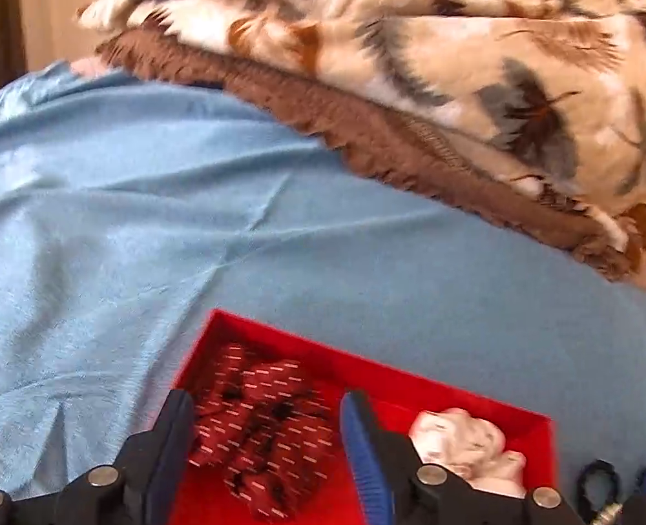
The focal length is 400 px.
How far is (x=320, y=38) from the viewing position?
38.0 cm

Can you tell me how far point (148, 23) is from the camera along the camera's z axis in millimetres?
454

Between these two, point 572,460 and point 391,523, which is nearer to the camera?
point 391,523

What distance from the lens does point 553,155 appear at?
374 millimetres

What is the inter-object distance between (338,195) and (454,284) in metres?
0.145

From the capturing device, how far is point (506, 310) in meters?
0.340

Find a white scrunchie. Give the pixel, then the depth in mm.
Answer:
[466,448], 194 mm

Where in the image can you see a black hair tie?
(598, 477)

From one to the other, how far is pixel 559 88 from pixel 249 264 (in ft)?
1.226

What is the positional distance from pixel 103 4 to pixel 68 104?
293mm

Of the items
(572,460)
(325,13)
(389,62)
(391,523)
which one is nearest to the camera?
(391,523)

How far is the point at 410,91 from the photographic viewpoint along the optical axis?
1.244ft

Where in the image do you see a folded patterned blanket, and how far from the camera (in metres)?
(433, 38), 0.378 metres

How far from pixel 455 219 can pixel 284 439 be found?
1.084 ft

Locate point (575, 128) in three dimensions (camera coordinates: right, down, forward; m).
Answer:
(0.282, -0.150, 0.355)

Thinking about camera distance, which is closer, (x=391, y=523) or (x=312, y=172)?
(x=391, y=523)

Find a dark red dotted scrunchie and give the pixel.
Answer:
[265, 438]

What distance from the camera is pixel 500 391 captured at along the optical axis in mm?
273

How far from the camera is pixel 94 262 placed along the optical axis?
0.261 meters

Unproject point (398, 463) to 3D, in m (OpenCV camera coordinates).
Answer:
(0.019, 0.046, 0.083)

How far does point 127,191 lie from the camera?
32.1cm
